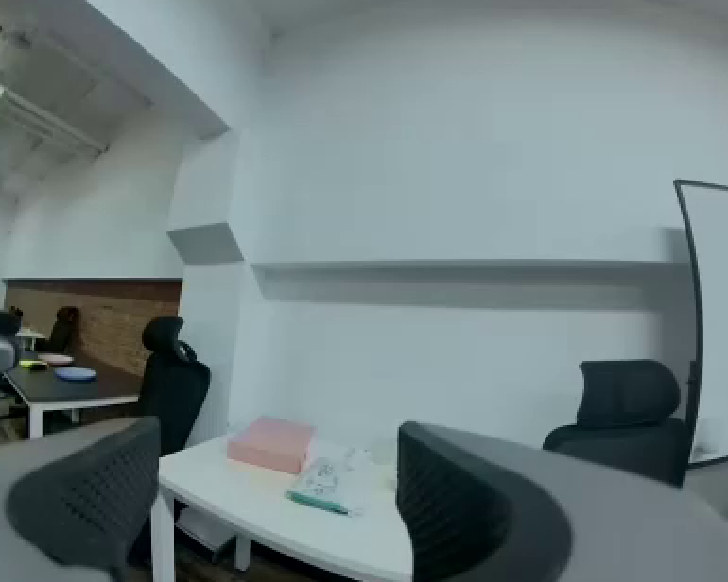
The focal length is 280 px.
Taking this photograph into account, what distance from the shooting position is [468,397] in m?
1.100

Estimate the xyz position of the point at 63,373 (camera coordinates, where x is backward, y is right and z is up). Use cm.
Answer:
(-97.8, -160.8, -48.8)

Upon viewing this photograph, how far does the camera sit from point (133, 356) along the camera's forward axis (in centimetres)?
151.6

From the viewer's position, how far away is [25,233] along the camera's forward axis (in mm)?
2208

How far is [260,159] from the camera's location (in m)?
1.313

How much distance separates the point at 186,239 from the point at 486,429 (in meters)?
1.543

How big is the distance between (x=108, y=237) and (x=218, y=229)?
1429 mm

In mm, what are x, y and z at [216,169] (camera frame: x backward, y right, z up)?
(-1152, -669, 588)

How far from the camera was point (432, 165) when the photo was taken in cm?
113.1

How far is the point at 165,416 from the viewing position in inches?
35.81

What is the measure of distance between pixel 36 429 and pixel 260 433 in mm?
1013

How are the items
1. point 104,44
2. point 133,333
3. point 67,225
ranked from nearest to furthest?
point 104,44 < point 133,333 < point 67,225

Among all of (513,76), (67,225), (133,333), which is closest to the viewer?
(513,76)

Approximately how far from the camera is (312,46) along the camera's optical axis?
4.687ft

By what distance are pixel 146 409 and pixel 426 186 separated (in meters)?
1.526

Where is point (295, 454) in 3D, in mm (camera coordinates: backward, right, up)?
(-775, -182, -495)

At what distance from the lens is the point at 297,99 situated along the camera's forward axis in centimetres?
135.5

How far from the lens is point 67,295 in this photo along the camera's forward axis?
71.89 inches

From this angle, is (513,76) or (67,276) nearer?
(513,76)

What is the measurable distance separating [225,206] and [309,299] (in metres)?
0.564

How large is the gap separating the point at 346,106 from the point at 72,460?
1560 millimetres

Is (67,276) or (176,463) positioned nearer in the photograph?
(176,463)

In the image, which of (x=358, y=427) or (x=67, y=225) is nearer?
(x=358, y=427)
